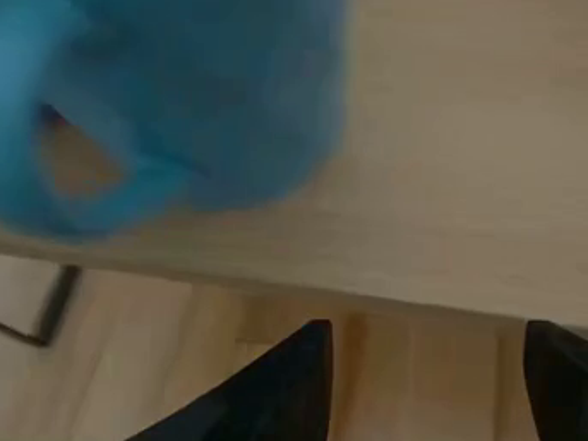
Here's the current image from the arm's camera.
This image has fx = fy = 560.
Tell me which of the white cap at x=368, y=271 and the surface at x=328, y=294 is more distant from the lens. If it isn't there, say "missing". missing
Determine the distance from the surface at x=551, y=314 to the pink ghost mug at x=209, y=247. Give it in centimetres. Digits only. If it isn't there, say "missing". missing
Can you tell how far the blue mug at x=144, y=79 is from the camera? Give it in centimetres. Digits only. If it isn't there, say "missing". 11.2
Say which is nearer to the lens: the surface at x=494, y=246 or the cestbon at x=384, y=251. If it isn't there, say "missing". missing
